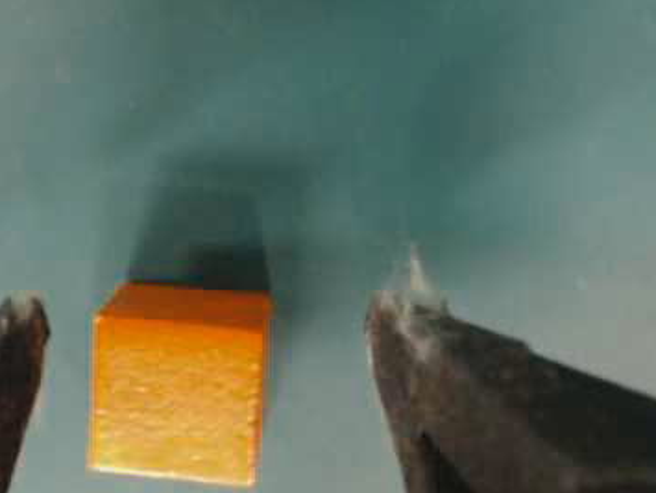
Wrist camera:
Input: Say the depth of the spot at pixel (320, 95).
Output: approximately 19.1cm
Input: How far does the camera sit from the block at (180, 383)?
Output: approximately 17.6cm
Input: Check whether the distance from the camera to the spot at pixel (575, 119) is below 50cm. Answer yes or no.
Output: yes
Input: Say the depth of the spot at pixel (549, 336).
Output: approximately 20.0cm
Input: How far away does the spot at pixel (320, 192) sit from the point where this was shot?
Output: approximately 19.4cm
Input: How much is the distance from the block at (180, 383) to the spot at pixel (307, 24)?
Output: approximately 5.9cm
